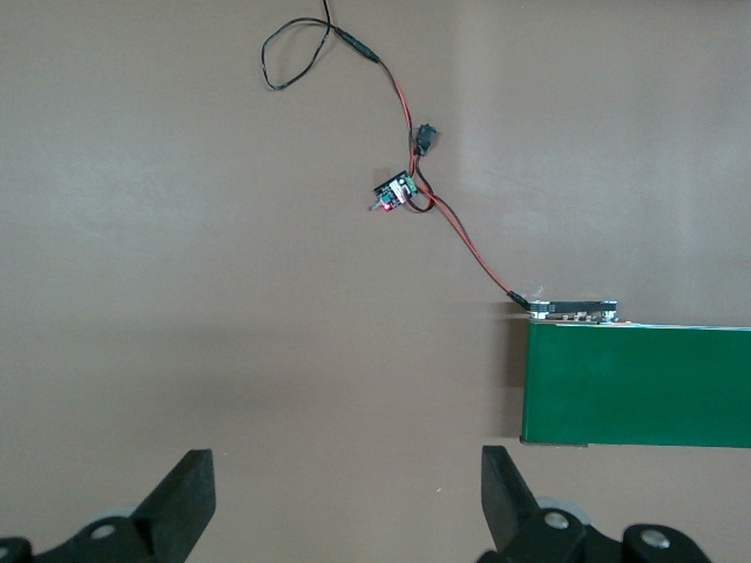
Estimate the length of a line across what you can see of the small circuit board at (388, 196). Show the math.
True size ≈ 6.3 cm
Edge pixels: (371, 207), (412, 181)
Size in the image = sqrt((412 - 371)^2 + (207 - 181)^2) = 49 px
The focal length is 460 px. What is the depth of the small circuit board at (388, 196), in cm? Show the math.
Distance = focal length * true size / size in the image = 460 * 6.3 / 49 = 59.1 cm
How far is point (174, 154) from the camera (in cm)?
60.3
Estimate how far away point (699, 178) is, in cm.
60.2
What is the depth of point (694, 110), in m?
0.594
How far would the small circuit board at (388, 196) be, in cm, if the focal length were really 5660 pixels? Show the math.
Distance = focal length * true size / size in the image = 5660 * 6.3 / 49 = 727.7 cm
